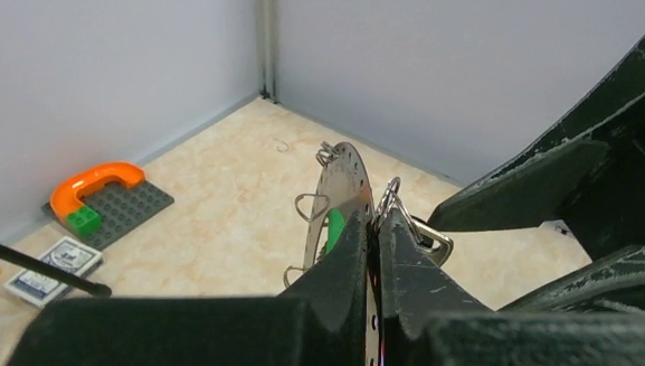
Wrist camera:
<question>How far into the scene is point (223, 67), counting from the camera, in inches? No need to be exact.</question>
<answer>36 in.</answer>
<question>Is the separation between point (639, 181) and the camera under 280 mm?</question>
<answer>Yes.</answer>
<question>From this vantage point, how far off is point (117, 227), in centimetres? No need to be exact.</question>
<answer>71 cm.</answer>
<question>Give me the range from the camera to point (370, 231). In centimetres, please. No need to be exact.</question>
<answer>13 cm.</answer>
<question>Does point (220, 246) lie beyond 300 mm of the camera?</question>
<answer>Yes.</answer>
